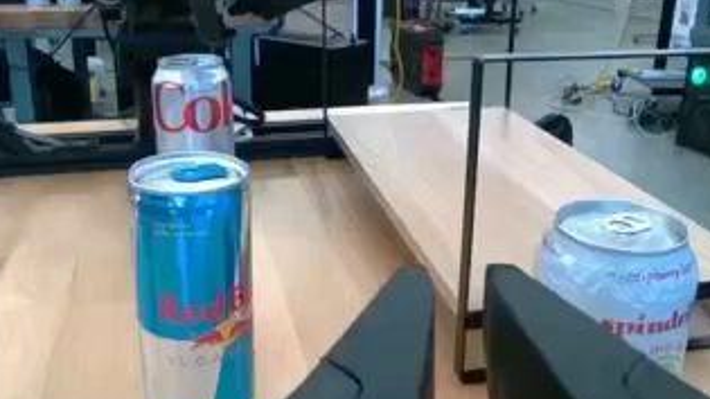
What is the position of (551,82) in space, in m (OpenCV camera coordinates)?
(1.140, -0.683, 4.227)

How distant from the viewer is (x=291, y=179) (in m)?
0.71

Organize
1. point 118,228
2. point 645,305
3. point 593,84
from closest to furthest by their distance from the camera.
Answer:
point 645,305
point 118,228
point 593,84

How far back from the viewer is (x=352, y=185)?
2.256ft

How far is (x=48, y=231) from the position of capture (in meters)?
0.59

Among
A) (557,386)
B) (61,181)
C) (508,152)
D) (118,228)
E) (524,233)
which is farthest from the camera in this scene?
(61,181)

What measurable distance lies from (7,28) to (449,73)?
8.688ft

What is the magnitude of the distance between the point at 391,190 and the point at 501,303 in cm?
46.4

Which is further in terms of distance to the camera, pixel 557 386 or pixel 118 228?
pixel 118 228

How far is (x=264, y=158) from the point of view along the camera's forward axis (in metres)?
0.76

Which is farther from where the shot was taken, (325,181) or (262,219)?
(325,181)

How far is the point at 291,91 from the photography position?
8.792 feet

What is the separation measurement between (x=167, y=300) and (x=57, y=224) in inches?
13.66

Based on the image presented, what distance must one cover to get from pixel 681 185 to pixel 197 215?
3.10 meters

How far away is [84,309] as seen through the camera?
1.567ft

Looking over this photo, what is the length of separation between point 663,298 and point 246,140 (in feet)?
1.77

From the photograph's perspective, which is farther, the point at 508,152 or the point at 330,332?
the point at 508,152

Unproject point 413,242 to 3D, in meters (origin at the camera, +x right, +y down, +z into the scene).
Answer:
(0.038, 0.027, 0.480)

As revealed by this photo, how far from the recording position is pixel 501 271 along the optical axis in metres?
0.10

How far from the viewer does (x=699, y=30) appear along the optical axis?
3.60 meters

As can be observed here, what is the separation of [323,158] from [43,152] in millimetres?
271

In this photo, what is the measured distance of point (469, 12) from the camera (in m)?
4.56

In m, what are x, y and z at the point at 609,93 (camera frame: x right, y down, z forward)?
(1.469, -0.612, 4.182)
